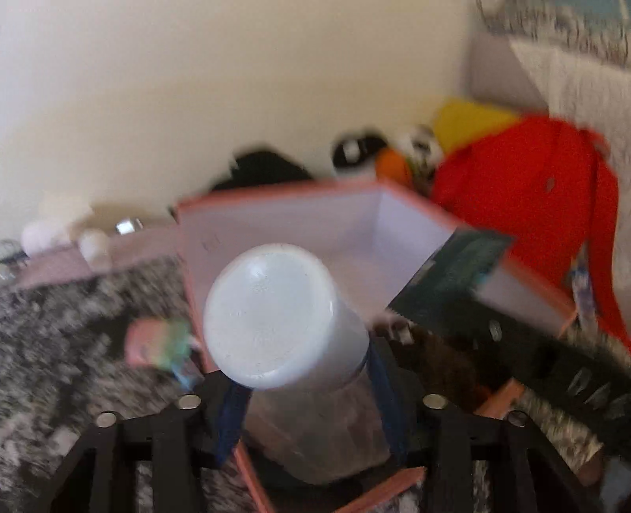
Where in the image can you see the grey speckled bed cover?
[59, 336]

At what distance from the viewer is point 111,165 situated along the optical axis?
1.537ft

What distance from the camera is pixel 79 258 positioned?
40.5 cm

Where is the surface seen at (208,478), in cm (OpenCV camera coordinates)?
(-8.4, 17.3, 16.9)

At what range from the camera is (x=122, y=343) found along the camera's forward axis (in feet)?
0.892

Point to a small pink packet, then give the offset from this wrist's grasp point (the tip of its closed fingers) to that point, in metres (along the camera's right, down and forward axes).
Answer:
(154, 343), offset (-0.174, 0.052, 0.137)

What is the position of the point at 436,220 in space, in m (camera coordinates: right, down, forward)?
(0.161, -0.058, 0.336)

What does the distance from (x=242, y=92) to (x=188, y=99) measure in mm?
117

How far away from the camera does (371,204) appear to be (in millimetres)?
414

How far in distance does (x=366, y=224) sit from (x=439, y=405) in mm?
382

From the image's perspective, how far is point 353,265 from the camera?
16.81 inches

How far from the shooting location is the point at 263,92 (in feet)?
1.707

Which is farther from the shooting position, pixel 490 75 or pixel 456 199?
pixel 490 75

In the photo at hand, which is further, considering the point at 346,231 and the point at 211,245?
the point at 346,231

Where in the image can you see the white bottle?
(276, 316)

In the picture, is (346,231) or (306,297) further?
(346,231)

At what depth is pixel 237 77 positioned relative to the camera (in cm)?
48.1

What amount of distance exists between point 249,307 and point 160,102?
58.5 cm

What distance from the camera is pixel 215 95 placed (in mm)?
486

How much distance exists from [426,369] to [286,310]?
0.614 ft
